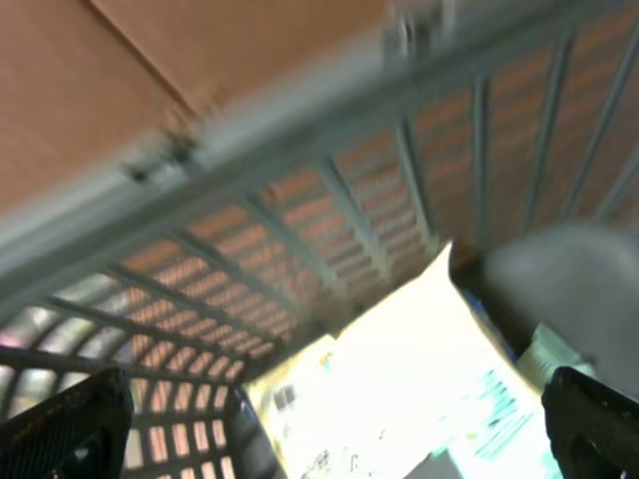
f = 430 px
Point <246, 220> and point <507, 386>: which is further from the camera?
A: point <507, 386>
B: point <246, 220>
A
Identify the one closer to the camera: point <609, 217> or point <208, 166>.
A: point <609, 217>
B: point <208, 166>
B
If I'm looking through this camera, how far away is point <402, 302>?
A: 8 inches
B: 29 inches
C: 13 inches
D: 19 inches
C
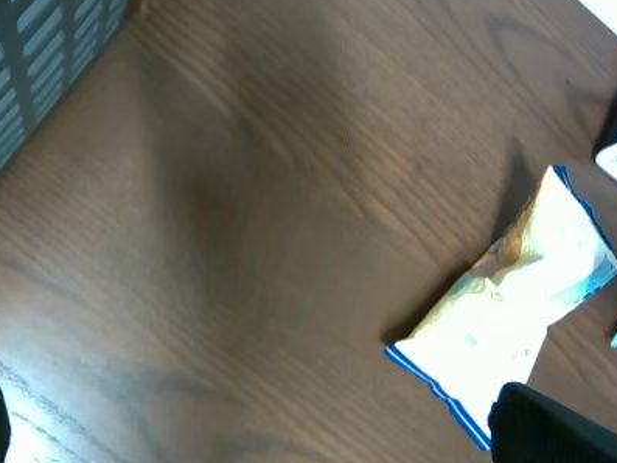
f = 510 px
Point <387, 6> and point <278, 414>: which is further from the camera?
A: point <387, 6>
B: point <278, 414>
A
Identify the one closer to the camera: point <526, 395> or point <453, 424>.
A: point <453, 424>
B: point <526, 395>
B
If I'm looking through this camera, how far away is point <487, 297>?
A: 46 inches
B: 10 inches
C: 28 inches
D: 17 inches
D
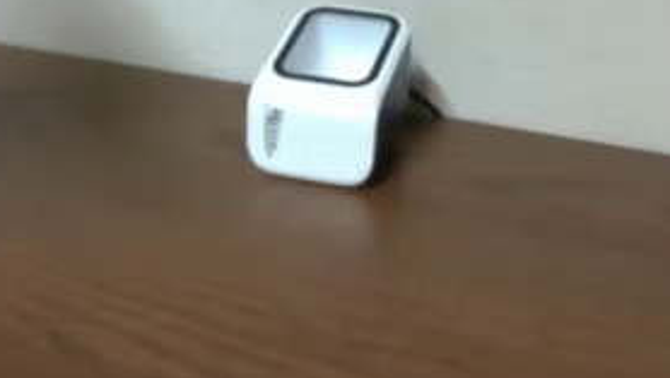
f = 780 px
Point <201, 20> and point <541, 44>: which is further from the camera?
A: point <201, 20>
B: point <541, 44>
A
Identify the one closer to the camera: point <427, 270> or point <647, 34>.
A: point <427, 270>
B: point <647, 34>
A
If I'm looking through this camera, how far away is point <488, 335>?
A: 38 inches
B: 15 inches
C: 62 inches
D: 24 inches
B
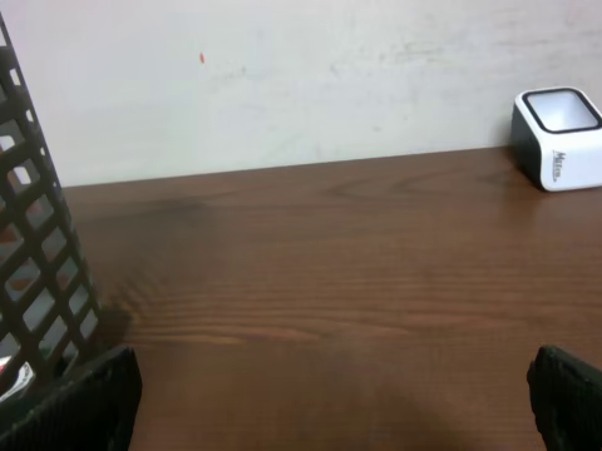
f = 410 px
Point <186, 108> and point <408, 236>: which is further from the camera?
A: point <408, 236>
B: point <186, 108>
B
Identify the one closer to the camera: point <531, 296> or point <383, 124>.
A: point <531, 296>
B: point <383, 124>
A
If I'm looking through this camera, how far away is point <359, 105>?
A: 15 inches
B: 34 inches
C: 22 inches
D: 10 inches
C
